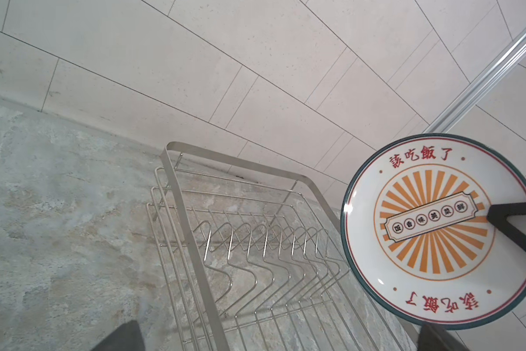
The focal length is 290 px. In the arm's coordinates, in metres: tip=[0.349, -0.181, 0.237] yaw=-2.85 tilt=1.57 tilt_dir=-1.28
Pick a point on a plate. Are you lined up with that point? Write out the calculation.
Plate: pixel (445, 272)
Going straight down, the gripper lands: below the image
Offset right in the image ≈ 0.209 m
Offset up in the image ≈ 0.152 m
Image right, in the arm's axes = (cos(yaw), sin(yaw)) = (cos(-2.85), sin(-2.85)) = (-0.958, -0.287)
Image up, in the arm's axes = (-sin(yaw), cos(yaw)) = (0.287, -0.958)
Move = offset right * image right + offset up * image up = 0.209 * (-0.958, -0.287) + 0.152 * (0.287, -0.958) = (-0.157, -0.206) m
Target = tip + move = (0.349, -0.181) + (-0.157, -0.206) = (0.192, -0.387) m
Distance to move = sqrt((-0.157)^2 + (-0.206)^2) = 0.259 m
Lined up (within 0.02 m)? 0.259 >= 0.02, so no
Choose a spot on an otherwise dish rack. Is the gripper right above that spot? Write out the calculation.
Otherwise dish rack: pixel (291, 343)
Going straight down, the gripper lands: below the image
Offset right in the image ≈ 0.189 m
Offset up in the image ≈ 0.203 m
Image right, in the arm's axes = (cos(yaw), sin(yaw)) = (cos(-2.85), sin(-2.85)) = (-0.958, -0.287)
Image up, in the arm's axes = (-sin(yaw), cos(yaw)) = (0.287, -0.958)
Move = offset right * image right + offset up * image up = 0.189 * (-0.958, -0.287) + 0.203 * (0.287, -0.958) = (-0.123, -0.249) m
Target = tip + move = (0.349, -0.181) + (-0.123, -0.249) = (0.226, -0.430) m
Distance to move = sqrt((-0.123)^2 + (-0.249)^2) = 0.278 m
Lined up (within 0.02 m)? 0.278 >= 0.02, so no
